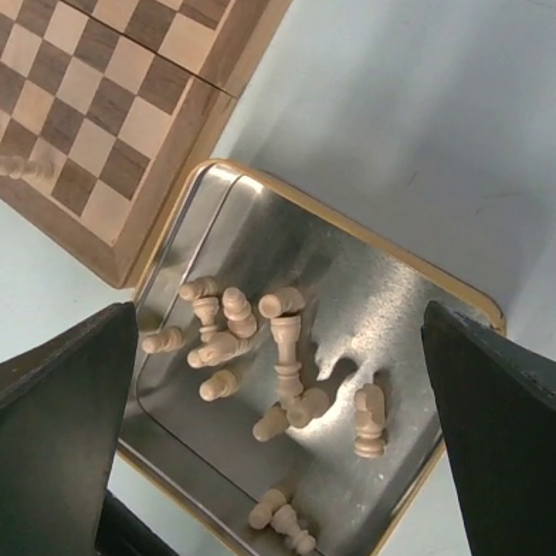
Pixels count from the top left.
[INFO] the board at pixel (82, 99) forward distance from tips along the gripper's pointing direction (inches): 9
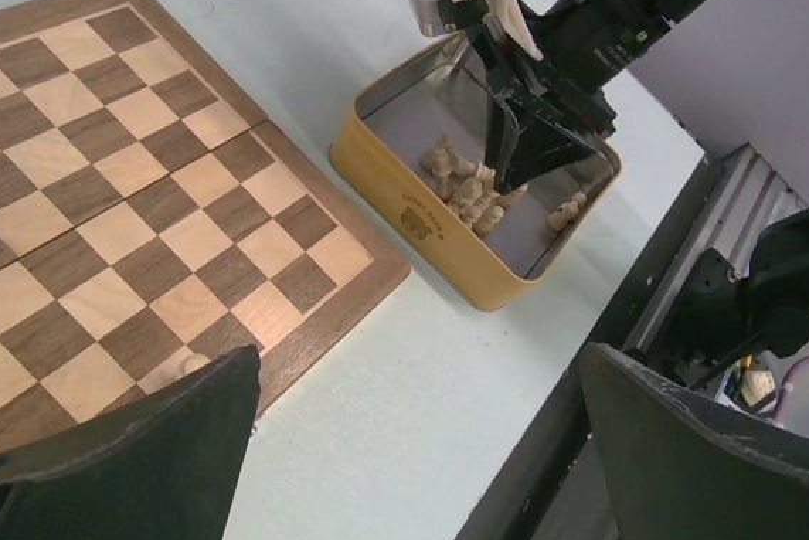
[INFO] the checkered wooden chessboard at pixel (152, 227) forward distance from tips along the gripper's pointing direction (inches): 6
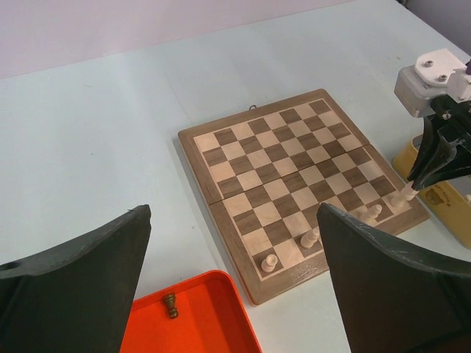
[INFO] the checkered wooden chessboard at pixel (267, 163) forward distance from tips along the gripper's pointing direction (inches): 9
